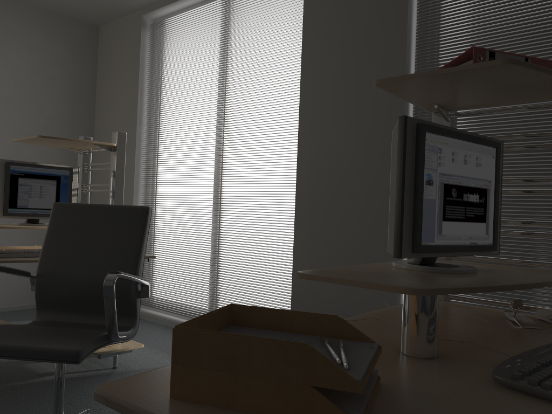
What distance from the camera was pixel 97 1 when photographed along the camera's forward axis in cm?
457

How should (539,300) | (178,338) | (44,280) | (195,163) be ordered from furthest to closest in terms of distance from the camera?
(195,163) → (539,300) → (44,280) → (178,338)

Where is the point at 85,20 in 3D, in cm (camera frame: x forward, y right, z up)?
(506, -201, 197)

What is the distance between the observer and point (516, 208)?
252 centimetres

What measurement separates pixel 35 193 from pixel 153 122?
168cm

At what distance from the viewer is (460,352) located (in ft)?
3.65

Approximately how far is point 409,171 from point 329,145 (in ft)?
6.51

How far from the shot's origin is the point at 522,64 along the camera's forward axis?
1278mm

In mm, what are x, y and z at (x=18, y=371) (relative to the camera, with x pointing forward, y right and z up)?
(2936, -1581, -1011)

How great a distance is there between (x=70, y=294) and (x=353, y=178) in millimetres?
1798

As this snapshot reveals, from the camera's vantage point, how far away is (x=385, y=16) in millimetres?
2985

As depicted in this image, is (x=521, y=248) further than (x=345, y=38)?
No

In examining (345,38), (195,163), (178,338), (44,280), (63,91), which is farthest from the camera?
(63,91)

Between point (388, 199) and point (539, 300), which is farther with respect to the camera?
point (388, 199)

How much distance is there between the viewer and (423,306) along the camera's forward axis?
1.05 m

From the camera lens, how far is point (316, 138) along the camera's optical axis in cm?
329

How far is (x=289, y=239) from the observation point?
143 inches

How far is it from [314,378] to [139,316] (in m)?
1.68

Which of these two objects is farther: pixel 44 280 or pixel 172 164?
pixel 172 164

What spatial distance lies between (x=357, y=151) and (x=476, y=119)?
73cm

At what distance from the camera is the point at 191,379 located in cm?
76

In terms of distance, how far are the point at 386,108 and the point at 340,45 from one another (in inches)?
22.8

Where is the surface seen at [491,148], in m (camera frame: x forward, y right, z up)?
(1.50, 0.67, 0.18)
